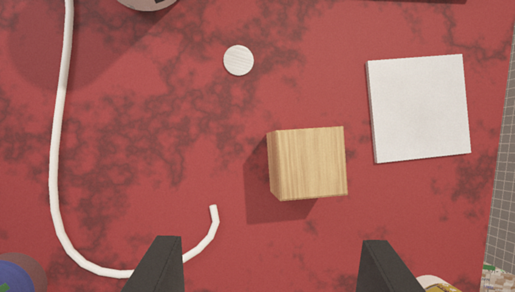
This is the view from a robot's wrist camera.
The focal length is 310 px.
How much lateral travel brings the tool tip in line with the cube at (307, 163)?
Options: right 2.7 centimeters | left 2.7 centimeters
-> right 2.7 centimeters
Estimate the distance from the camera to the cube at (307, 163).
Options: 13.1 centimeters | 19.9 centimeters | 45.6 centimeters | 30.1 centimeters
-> 19.9 centimeters
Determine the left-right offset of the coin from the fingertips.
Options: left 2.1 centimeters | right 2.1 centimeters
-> left 2.1 centimeters
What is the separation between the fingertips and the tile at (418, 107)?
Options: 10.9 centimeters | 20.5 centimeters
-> 20.5 centimeters
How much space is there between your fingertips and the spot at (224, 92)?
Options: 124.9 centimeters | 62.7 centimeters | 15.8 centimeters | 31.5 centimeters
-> 15.8 centimeters
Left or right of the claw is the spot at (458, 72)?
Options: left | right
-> right
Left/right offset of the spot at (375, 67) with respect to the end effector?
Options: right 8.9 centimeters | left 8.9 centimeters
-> right 8.9 centimeters
